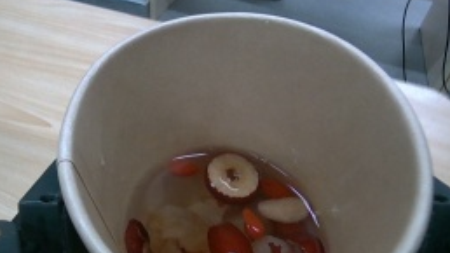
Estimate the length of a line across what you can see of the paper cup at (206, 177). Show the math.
Physical size ~ 6.8 cm
Opposite edges: (60, 177), (429, 177)
Size in the image = 429 - 60 = 369 px
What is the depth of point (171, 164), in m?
0.136
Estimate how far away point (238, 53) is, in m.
0.107
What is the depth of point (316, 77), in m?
0.098
